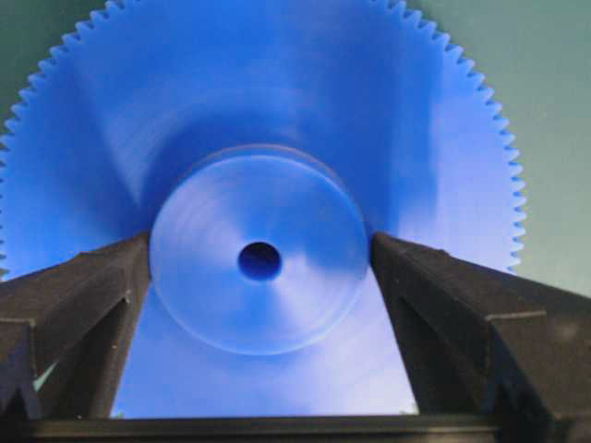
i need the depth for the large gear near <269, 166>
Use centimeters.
approximately 16 centimeters

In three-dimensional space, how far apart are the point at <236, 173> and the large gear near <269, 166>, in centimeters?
approximately 1 centimeter

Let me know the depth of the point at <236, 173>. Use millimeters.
approximately 163 millimeters

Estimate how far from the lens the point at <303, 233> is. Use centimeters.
approximately 17 centimeters

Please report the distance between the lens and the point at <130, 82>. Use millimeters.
approximately 164 millimeters

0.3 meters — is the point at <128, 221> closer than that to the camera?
yes

